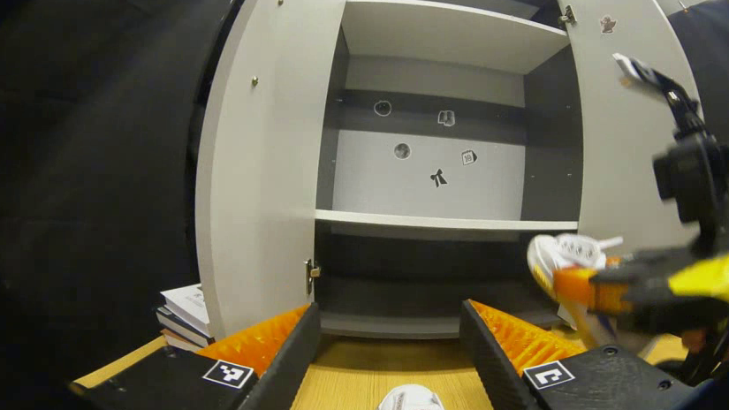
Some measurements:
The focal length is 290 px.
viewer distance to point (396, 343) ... 542 mm
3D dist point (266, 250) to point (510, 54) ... 687 mm
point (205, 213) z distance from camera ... 174 mm
